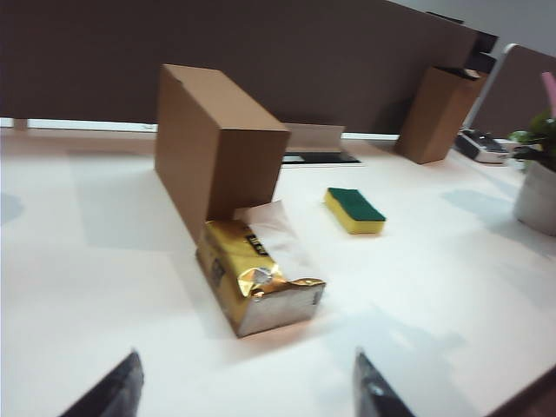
**With the wrist camera held in place, toward which side should the potted plant be moved to centre it horizontally in the image?
(1) left
(2) right**
(1) left

**Looking at the tissue pack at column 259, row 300, would the potted plant have to come closer to the camera or go farther from it to end up there?
(1) closer
(2) farther**
(1) closer

**To place the potted plant at the cardboard box at column 221, row 145, which direction across the image would it travel, left or right?
(1) right
(2) left**
(2) left

**To get to the cardboard box at column 221, row 145, must the sponge move right or left in the picture?
(1) left
(2) right**
(1) left

**The potted plant is the target. Which way does the tissue pack have to move in the image to reach it, right or left?
(1) left
(2) right**
(2) right

**On the screen, to get to the tissue pack, which vertical direction does the sponge need to take?
(1) down
(2) up**
(1) down

**Determine whether the cardboard box at column 221, row 145 is down or up from the tissue pack in the image.
(1) up
(2) down**
(1) up

**camera-relative depth of the cardboard box at column 221, row 145 versus the sponge: closer or farther?
(1) farther
(2) closer**
(2) closer

